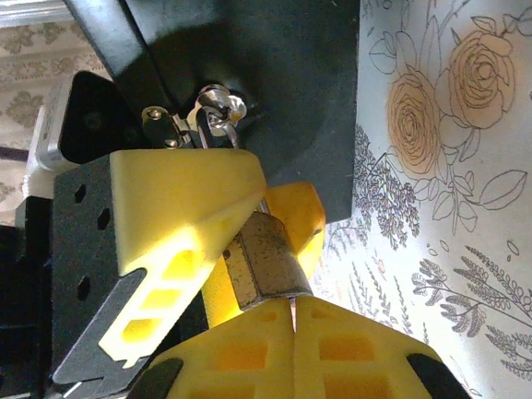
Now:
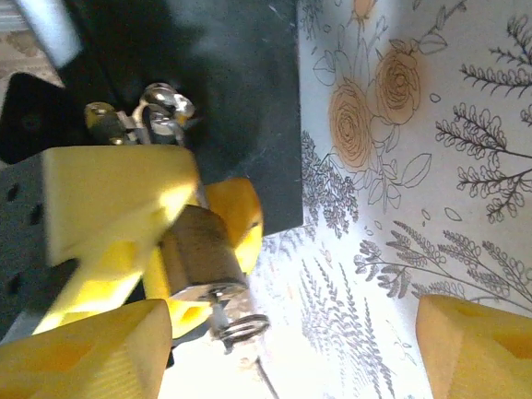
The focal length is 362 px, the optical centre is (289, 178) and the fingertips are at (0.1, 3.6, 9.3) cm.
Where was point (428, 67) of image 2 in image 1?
[530, 54]
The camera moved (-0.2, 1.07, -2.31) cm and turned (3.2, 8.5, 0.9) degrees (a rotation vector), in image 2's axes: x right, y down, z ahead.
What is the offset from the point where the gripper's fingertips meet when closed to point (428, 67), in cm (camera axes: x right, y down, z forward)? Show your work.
Match in image 1: (530, 54)
Lens distortion: small
Without the rotation = (530, 54) rotated by (-3.2, -8.5, -0.9) degrees = (454, 82)
Disparity in x = 454 - 428 = 26 px
Pixels from centre = 454 - 289 = 165 px
Depth = (focal length * move right - pixels from centre * move ahead) / disparity = (362 * (-0.2) - 165 * (-2.31)) / 26 = (-72.4 - (-381.15)) / 26 = 308.75 / 26 = 11.9 cm
Right of the camera = (x - centre x) * depth / focal length = (428 - 289) * 11.9 / 362 = 4.6 cm
Down from the camera = (y - centre y) * depth / focal length = (67 - 178) * 11.9 / 362 = -3.6 cm
From the fingertips = (right, down, depth) - fingertips = (4.6, -3.6, 11.9) - (0.1, 3.6, 9.3) = (4.5, -7.2, 2.6) cm
If I closed now, would that point be between the fingertips? no
